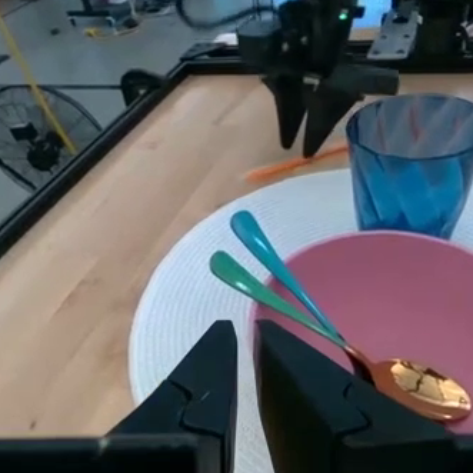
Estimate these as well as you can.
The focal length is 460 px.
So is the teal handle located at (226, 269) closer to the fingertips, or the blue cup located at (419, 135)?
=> the teal handle
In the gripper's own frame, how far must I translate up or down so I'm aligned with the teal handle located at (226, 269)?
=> down 44 mm
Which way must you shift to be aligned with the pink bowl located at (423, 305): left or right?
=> right
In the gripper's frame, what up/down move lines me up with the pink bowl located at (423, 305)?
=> down 72 mm
